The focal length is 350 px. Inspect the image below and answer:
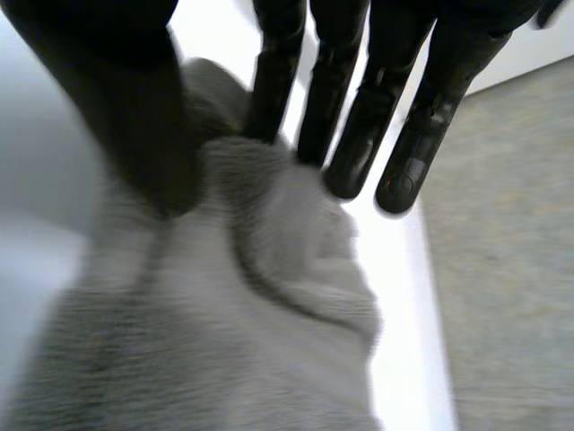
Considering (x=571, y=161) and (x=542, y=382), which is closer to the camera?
(x=542, y=382)

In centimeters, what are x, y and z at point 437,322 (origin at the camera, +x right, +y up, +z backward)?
(25.1, -18.1, -57.7)

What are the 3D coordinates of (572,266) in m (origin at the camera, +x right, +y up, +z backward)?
(0.430, -0.080, -0.521)

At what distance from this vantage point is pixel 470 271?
598mm

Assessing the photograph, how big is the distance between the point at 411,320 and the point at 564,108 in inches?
19.25

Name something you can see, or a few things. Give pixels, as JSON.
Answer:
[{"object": "towel", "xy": [270, 296]}]

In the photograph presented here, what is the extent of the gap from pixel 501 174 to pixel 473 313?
0.259 meters

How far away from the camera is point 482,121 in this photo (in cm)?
70.8

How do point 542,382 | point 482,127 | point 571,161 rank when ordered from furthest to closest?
point 482,127 → point 571,161 → point 542,382

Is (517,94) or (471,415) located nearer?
(471,415)

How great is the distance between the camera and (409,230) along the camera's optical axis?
582mm

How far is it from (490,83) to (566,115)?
0.151 meters

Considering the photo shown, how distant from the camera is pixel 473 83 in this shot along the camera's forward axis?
0.719m

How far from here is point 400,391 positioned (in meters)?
0.394

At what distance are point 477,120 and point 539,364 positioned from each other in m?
0.458

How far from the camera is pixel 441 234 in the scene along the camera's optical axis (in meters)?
0.654

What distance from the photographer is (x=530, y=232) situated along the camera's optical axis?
1.876 feet

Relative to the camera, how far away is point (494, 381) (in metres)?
0.514
